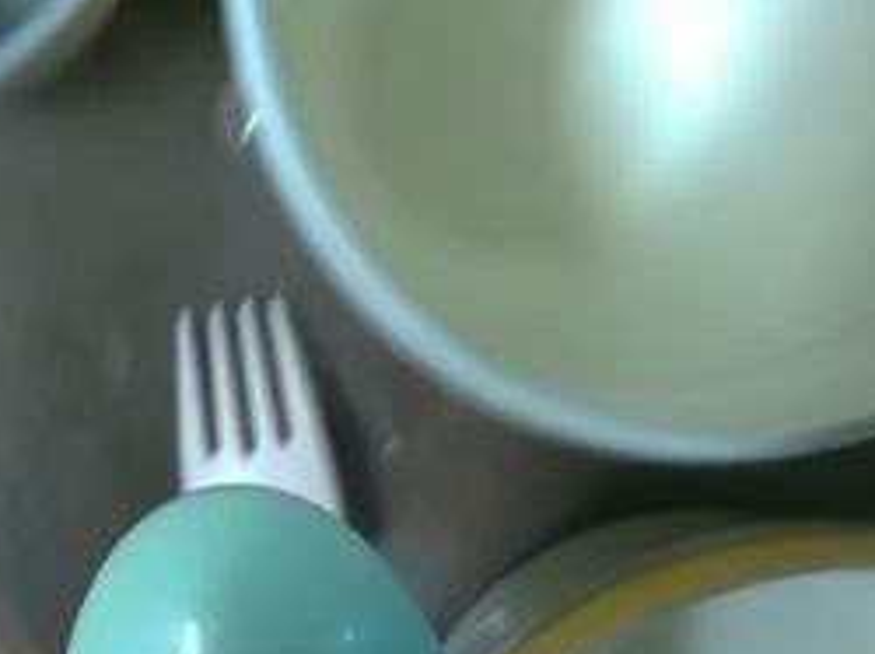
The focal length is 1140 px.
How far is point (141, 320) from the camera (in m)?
0.195
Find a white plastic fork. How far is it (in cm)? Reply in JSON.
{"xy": [267, 449], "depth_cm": 19.7}
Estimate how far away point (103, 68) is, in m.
0.186
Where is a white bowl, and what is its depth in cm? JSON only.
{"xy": [743, 131], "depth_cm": 17.8}
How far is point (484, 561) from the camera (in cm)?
20.7
